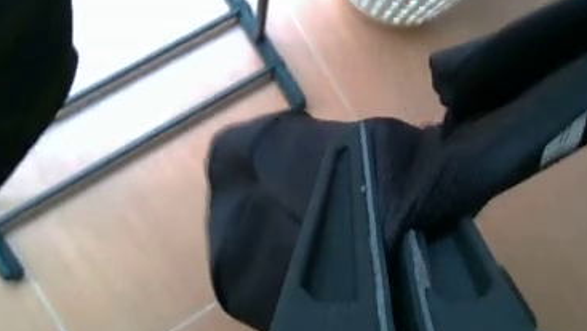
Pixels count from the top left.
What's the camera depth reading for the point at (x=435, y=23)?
Looks like 4.6 ft.
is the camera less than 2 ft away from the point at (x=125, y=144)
nope
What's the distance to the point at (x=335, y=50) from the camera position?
Maybe 4.4 ft.
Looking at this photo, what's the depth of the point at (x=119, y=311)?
3.9 ft, roughly.
